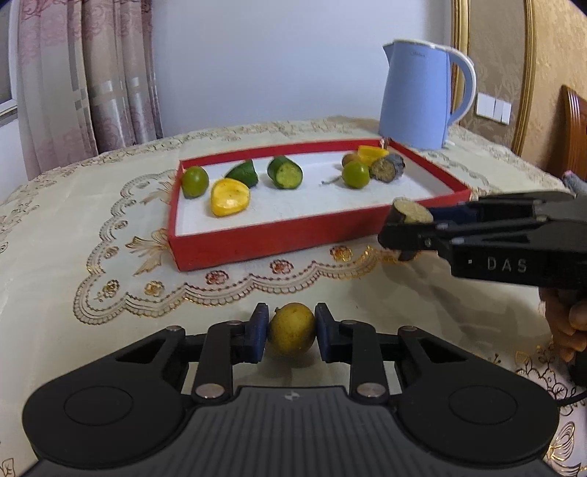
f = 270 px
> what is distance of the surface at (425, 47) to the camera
37.9 centimeters
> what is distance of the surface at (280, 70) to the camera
101.3 centimeters
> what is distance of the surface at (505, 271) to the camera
9.8 centimeters
